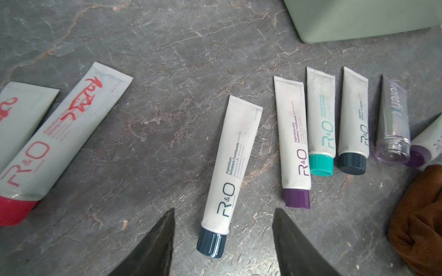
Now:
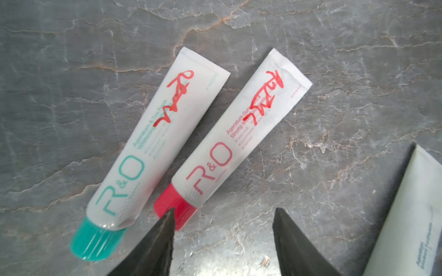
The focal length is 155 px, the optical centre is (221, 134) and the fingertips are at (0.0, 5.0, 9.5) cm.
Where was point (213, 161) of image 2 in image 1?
[28, 157]
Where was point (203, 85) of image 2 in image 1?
[28, 105]
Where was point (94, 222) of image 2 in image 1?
out of view
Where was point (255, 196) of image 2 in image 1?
[104, 177]
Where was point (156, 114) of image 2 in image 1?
out of view
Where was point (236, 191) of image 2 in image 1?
[85, 179]
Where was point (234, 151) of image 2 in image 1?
[52, 144]
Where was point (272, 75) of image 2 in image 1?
[91, 81]
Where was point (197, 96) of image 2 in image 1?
[21, 115]
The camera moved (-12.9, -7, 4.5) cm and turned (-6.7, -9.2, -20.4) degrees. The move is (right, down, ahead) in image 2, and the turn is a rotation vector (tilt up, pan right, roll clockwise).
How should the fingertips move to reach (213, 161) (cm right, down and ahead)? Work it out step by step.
Match in image 1: (28, 157)
Lens distortion: small
Without the rotation = (28, 157) rotated by (6.7, 9.2, 20.4) degrees = (85, 82)
Parallax in x = 85 - 213 = -128 px
Pixels from centre = 85 - 221 = -136 px
Depth = (focal length * move right - pixels from centre * move ahead) / parallax = (155 * (-12.9) - (-136) * 4.5) / (-128) = (-1999.5 - (-612)) / (-128) = -1387.5 / (-128) = 10.8 cm
Right of the camera ≈ -0.6 cm
Down from the camera ≈ 1.7 cm
Offset = (right, down, depth) - fingertips = (-0.6, 1.7, 10.8) - (0.0, 5.0, 9.5) = (-0.6, -3.3, 1.3) cm
Would the fingertips close on that exact spot? no
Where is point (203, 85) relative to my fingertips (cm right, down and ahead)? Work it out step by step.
Match in image 1: (28, 105)
Lens distortion: small
Without the rotation = (28, 105) rotated by (6.7, 9.2, 20.4) degrees = (95, 37)
Parallax in x = 95 - 203 = -108 px
Pixels from centre = 95 - 221 = -126 px
Depth = (focal length * move right - pixels from centre * move ahead) / parallax = (155 * (-12.9) - (-126) * 4.5) / (-108) = (-1999.5 - (-567)) / (-108) = -1432.5 / (-108) = 13.3 cm
Right of the camera ≈ -1.6 cm
Down from the camera ≈ -3.9 cm
Offset = (right, down, depth) - fingertips = (-1.6, -3.9, 13.3) - (0.0, 5.0, 9.5) = (-1.6, -8.9, 3.8) cm
Would the fingertips close on that exact spot? no
